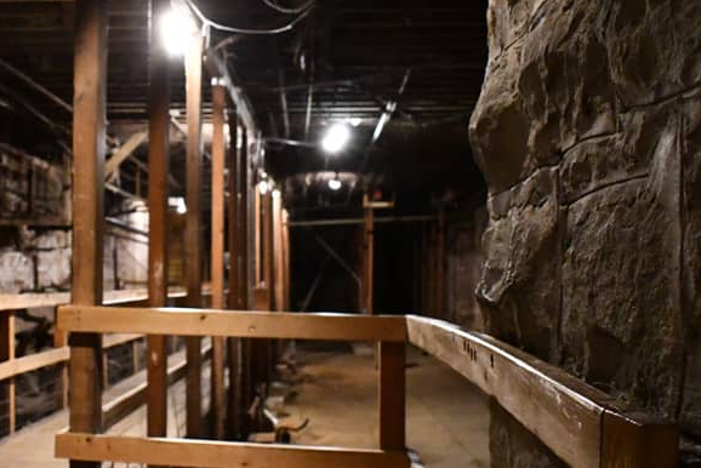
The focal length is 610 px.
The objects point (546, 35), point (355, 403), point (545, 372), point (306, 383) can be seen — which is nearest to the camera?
point (545, 372)

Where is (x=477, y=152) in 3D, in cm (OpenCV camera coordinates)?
(35, -23, 187)

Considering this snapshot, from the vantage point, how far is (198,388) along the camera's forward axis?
16.4 feet

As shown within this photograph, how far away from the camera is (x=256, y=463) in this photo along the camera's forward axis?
2.32m

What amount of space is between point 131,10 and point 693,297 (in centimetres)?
542

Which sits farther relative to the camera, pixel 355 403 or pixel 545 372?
pixel 355 403

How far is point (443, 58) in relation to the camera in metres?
6.88

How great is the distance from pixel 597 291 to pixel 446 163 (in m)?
12.0

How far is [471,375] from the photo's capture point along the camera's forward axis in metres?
1.56

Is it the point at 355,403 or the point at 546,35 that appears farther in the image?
the point at 355,403

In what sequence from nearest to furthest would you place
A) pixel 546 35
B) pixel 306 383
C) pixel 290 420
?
pixel 546 35 < pixel 290 420 < pixel 306 383

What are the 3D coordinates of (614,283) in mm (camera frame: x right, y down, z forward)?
(437, 86, 1126)

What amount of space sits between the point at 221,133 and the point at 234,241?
1.42 m

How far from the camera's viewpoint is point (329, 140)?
9966 millimetres

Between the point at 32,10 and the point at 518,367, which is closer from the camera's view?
the point at 518,367

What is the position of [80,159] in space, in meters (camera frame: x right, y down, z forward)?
(-1.16, -0.32, 2.52)

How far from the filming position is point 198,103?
5.03 meters

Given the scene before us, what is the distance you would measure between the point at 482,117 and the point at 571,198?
0.54m

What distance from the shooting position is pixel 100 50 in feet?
8.57

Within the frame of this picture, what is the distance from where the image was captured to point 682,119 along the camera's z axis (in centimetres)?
96

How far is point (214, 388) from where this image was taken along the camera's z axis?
6023 millimetres

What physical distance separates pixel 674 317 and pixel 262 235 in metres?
10.4

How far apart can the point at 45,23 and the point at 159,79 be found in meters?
2.11
